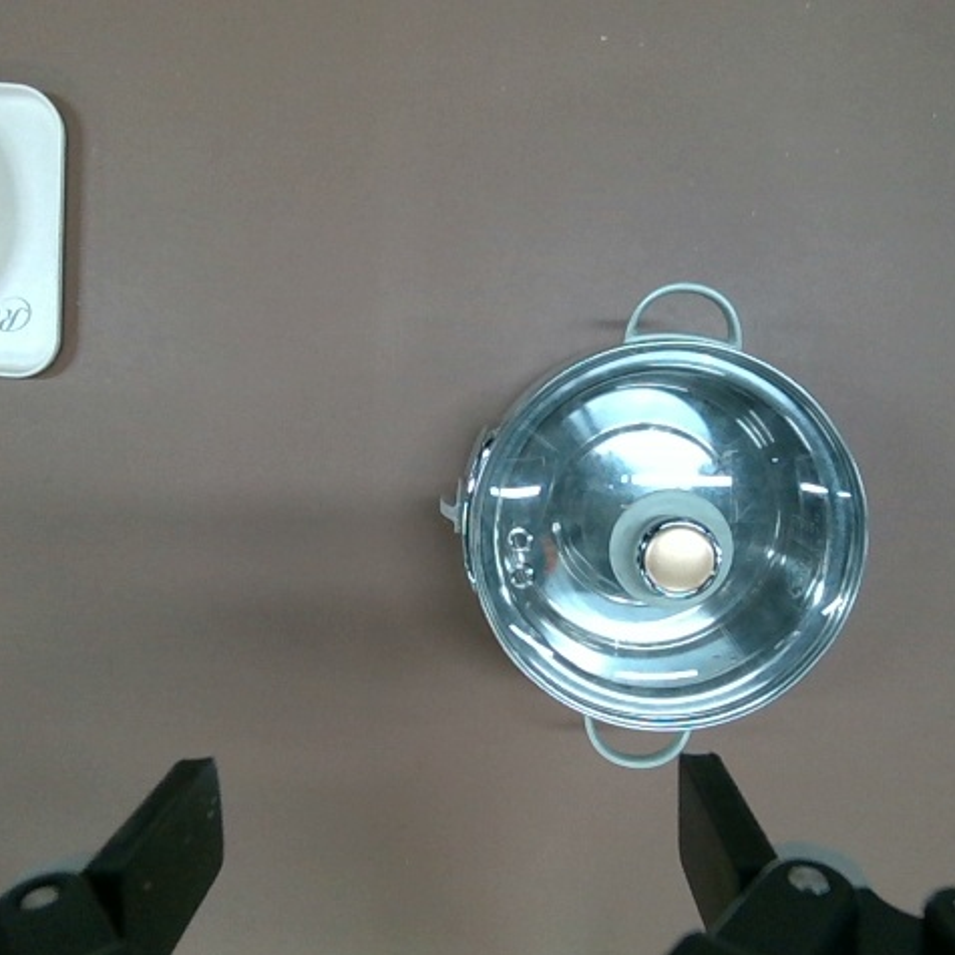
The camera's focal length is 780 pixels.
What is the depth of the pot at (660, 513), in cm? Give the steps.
True span ≈ 24.3 cm
Opposite edges: (509, 657), (822, 410)
Apparent span = √((822 - 509)² + (657 - 410)²) = 399 px
Distance = focal length · true span / apparent span = 780 · 24.3 / 399 = 47.5 cm
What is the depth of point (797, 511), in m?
0.508
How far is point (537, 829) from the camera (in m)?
0.631
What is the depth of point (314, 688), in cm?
63.0
